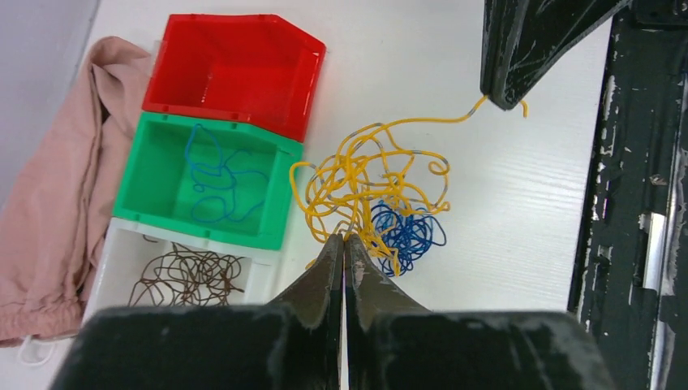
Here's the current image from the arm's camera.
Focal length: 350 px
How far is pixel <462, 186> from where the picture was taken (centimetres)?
36.9 cm
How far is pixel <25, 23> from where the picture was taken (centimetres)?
48.8 cm
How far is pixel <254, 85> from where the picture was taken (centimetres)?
45.0 cm
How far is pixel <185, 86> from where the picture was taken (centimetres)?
43.2 cm
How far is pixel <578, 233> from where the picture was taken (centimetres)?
33.7 cm
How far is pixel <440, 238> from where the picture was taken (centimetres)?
36.7 cm
